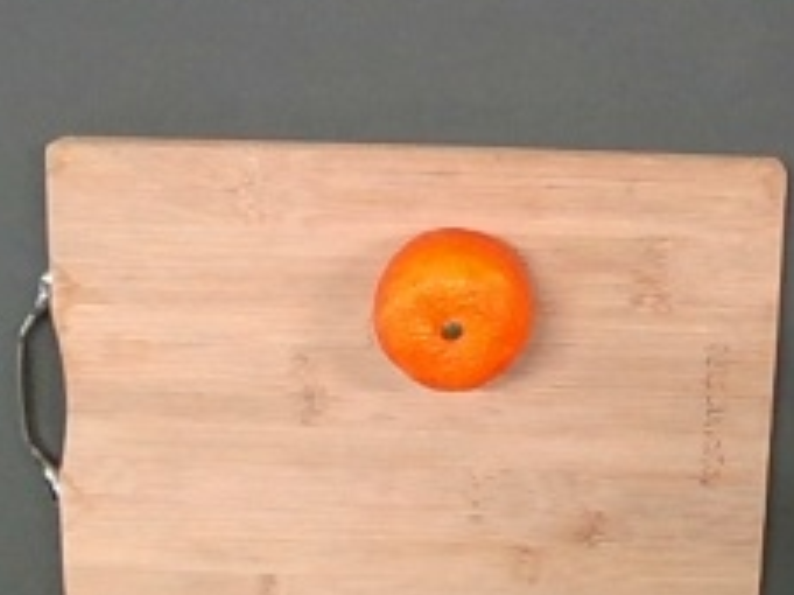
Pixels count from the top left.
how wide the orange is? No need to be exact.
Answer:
Around 65 mm
